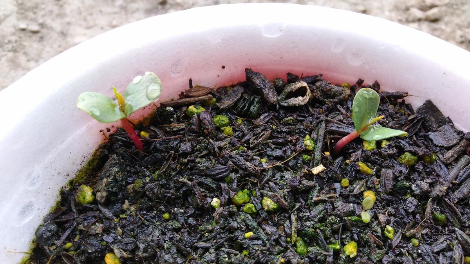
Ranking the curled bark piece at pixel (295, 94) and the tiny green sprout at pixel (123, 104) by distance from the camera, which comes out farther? The curled bark piece, by depth.
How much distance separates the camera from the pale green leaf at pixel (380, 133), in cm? 14.2 centimetres from the camera.
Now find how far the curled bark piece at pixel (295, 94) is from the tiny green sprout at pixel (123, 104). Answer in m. roughly 0.063 metres
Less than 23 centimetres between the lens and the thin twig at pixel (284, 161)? Yep.
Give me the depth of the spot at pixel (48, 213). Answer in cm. Looks like 14.2 centimetres.
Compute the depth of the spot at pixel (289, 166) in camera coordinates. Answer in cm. Roughly 15.3 centimetres from the viewpoint.
